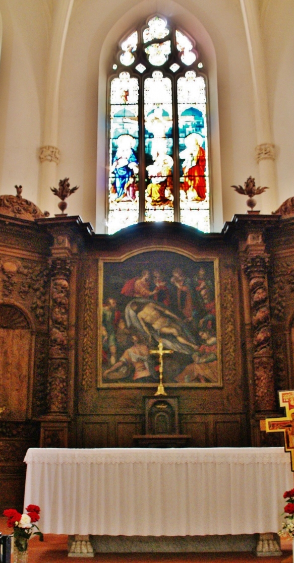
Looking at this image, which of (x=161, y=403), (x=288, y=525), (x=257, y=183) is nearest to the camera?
(x=288, y=525)

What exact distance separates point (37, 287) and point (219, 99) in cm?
634

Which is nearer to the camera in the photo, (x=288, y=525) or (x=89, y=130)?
(x=288, y=525)

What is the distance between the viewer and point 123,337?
1123 cm

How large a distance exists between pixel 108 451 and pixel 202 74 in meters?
10.6

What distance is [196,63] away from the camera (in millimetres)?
14738

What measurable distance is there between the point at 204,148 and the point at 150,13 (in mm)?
4002

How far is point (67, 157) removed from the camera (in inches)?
525

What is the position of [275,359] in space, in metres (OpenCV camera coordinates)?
(2.41, 1.46, 10.97)

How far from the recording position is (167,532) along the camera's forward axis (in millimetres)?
6706

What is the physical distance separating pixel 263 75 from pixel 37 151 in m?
5.33

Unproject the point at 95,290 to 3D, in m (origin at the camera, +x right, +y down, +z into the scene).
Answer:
(-1.01, 0.17, 11.59)

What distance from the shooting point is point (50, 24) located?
13986 millimetres

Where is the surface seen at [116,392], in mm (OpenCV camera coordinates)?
(-565, 2070, 10921)

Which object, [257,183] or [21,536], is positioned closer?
[21,536]

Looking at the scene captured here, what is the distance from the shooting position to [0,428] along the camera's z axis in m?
10.4

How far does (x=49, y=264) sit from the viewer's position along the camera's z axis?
11.4 metres

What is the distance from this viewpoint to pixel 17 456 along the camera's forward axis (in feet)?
34.1

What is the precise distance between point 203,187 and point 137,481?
27.0ft

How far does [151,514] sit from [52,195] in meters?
7.83

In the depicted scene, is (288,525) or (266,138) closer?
(288,525)

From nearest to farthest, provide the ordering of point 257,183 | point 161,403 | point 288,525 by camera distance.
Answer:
1. point 288,525
2. point 161,403
3. point 257,183

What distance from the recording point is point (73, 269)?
11.5 meters
